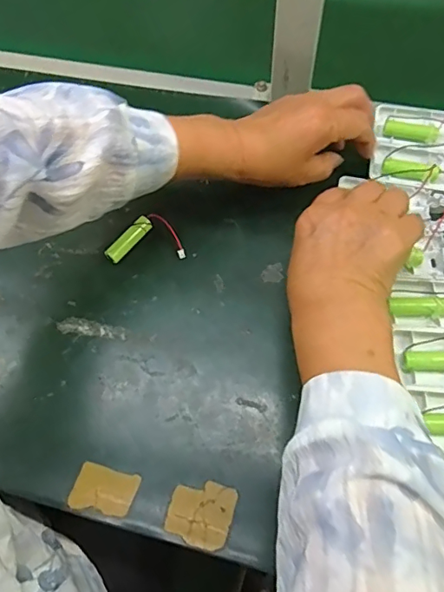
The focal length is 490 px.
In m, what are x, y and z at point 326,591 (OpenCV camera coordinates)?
(0.045, 0.129, 0.223)

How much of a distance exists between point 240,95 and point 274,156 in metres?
0.164

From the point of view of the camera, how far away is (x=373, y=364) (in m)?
0.295

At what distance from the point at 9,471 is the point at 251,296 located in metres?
0.235

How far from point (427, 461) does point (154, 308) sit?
0.241 metres

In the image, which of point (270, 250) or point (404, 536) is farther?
point (270, 250)

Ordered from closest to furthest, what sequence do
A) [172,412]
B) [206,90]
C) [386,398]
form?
[386,398], [172,412], [206,90]

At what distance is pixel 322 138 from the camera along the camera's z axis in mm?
391

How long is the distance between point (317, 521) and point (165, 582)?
0.955 ft

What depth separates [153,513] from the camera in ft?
1.164

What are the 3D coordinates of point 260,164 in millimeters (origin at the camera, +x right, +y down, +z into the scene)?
(31, -106, 390)

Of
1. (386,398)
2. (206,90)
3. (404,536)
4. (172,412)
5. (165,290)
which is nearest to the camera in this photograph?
(404,536)

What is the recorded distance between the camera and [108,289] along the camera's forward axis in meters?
0.428

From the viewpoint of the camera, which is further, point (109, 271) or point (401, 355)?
point (109, 271)

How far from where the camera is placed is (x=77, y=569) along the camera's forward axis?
1.419 ft

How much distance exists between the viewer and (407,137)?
471 mm

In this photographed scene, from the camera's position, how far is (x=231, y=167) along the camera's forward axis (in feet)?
1.270

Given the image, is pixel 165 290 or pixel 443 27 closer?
pixel 165 290

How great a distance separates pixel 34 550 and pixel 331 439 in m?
0.229

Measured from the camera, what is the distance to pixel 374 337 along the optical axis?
30.4 centimetres

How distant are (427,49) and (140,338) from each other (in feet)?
1.551

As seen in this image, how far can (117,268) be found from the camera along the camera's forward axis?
17.12 inches

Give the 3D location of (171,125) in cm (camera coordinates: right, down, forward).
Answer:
(-3.9, -13.0, 36.5)
